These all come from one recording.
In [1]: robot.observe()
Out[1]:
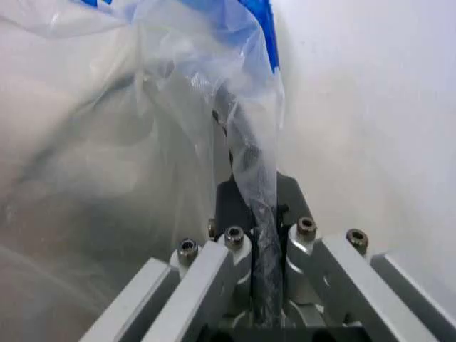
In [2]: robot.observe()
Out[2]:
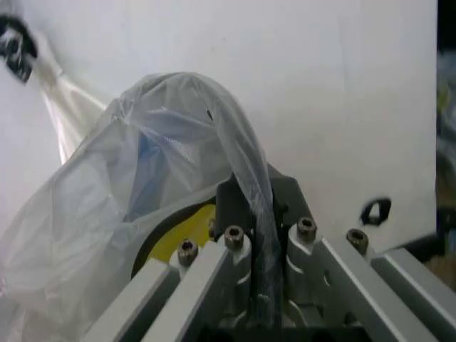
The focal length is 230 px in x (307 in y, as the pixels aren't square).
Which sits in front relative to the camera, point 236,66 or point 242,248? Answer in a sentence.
For point 236,66 versus point 242,248, closer to the camera is point 242,248.
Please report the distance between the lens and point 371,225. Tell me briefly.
The camera is separated from point 371,225 by 45.3 centimeters.
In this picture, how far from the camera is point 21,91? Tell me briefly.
The range from the camera to point 21,91 is 34.5 centimeters.
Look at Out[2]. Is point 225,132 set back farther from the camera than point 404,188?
no
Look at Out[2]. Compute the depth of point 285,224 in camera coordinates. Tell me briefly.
Point 285,224 sits 9.4 centimeters from the camera.
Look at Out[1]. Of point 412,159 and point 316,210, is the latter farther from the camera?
yes
